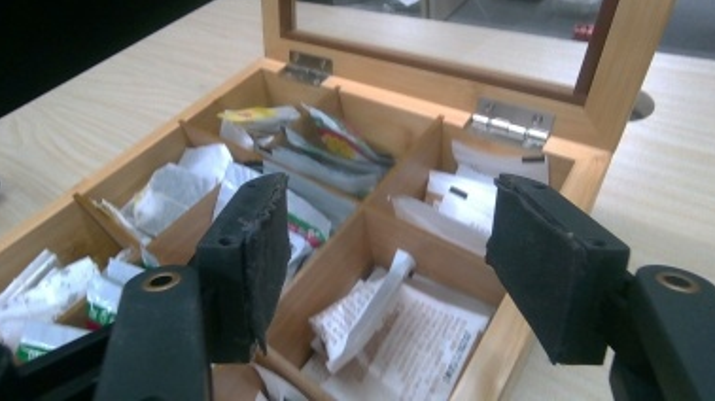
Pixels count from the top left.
For reaching the pale framed lid, does the hinge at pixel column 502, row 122 go up or down in the picture?
=> up
Does the hinge measure over 1.3 inches across? Write 1 for yes and 0 for no.
=> 0
As the camera sees it, how much left or right, up or down, and forward or back does the hinge at pixel column 502, row 122 need to travel to get to the wooden box at pixel column 405, row 93? Measure in inches. No need to be exact.
=> left by 2 inches, up by 1 inch, forward by 1 inch
